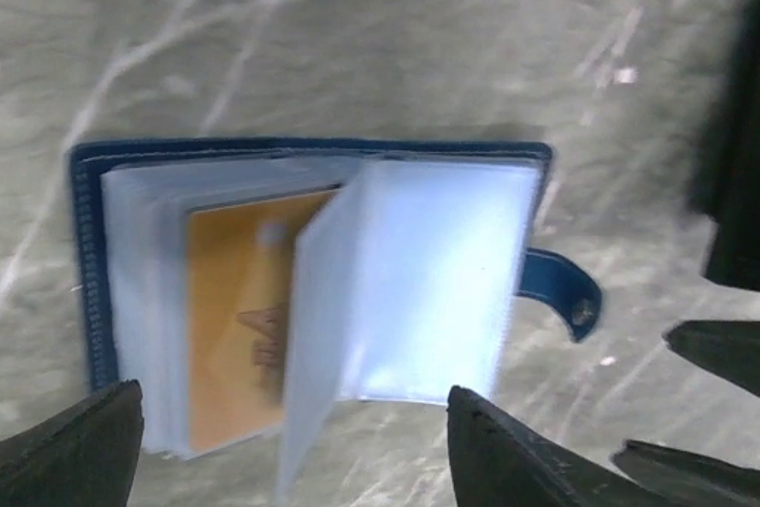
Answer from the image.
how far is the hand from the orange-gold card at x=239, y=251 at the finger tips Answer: approx. 5 centimeters
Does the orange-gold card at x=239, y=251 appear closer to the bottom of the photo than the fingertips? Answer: no
